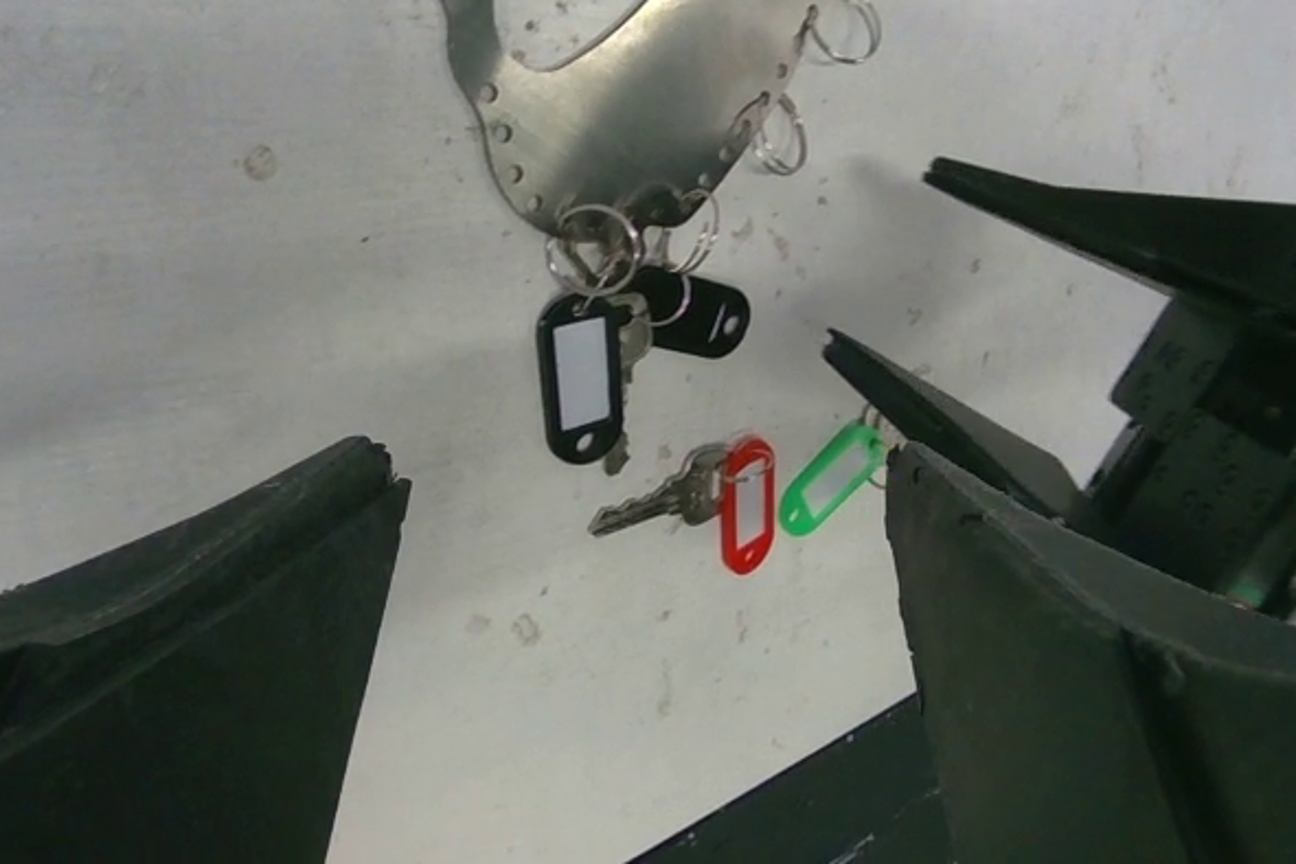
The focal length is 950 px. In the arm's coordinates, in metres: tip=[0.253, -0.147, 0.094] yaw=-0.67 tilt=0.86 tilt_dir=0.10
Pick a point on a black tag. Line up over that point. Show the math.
Black tag: pixel (580, 325)
Going straight down, the gripper lands at: (395, 324)
Error right in the image: about 0.049 m
Error up in the image: about -0.009 m
Image right, in the arm's axes = (cos(yaw), sin(yaw)) = (cos(-0.67), sin(-0.67)) = (0.784, -0.621)
Image up, in the arm's axes = (-sin(yaw), cos(yaw)) = (0.621, 0.784)
Move = error right * image right + error up * image up = 0.049 * (0.784, -0.621) + (-0.009) * (0.621, 0.784) = (0.033, -0.037) m
Goal = tip + move = (0.253, -0.147) + (0.033, -0.037) = (0.286, -0.184) m
Distance to move = sqrt(0.033^2 + (-0.037)^2) = 0.050 m
Lined up to begin with (within 0.02 m)? 0.050 >= 0.02, so no
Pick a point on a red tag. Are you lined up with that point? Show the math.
Red tag: pixel (746, 507)
Going straight down, the gripper lands at: (395, 324)
Error right in the image: about 0.112 m
Error up in the image: about -0.083 m
Image right, in the arm's axes = (cos(yaw), sin(yaw)) = (cos(-0.67), sin(-0.67)) = (0.784, -0.621)
Image up, in the arm's axes = (-sin(yaw), cos(yaw)) = (0.621, 0.784)
Move = error right * image right + error up * image up = 0.112 * (0.784, -0.621) + (-0.083) * (0.621, 0.784) = (0.036, -0.135) m
Goal = tip + move = (0.253, -0.147) + (0.036, -0.135) = (0.289, -0.282) m
Distance to move = sqrt(0.036^2 + (-0.135)^2) = 0.140 m
Lined up (within 0.02 m)? 0.140 >= 0.02, so no
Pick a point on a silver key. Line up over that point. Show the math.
Silver key: pixel (683, 501)
Going straight down, the gripper lands at: (395, 324)
Error right in the image: about 0.085 m
Error up in the image: about -0.072 m
Image right, in the arm's axes = (cos(yaw), sin(yaw)) = (cos(-0.67), sin(-0.67)) = (0.784, -0.621)
Image up, in the arm's axes = (-sin(yaw), cos(yaw)) = (0.621, 0.784)
Move = error right * image right + error up * image up = 0.085 * (0.784, -0.621) + (-0.072) * (0.621, 0.784) = (0.022, -0.109) m
Goal = tip + move = (0.253, -0.147) + (0.022, -0.109) = (0.275, -0.256) m
Distance to move = sqrt(0.022^2 + (-0.109)^2) = 0.111 m
Lined up to begin with (within 0.02 m)? 0.111 >= 0.02, so no
